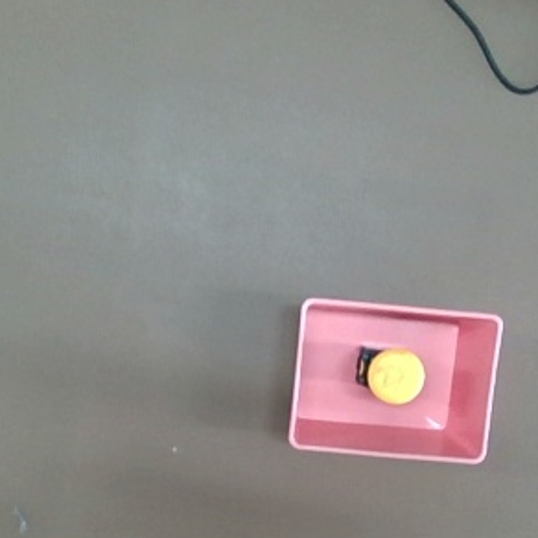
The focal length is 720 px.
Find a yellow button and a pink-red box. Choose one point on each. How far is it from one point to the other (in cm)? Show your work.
Yellow button: pixel (395, 378), depth ≈ 50.0 cm
Pink-red box: pixel (391, 439), depth ≈ 55.4 cm
Gap across the image ≈ 5.0 cm
Depth gap = 55.4 − 50.0 = 5.4 cm
Distance = √(gap across the image² + depth gap²) = √(5.0² + 5.4²) = 7.4 cm
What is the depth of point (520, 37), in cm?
55.1
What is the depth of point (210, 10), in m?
0.546
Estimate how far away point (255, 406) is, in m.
0.582
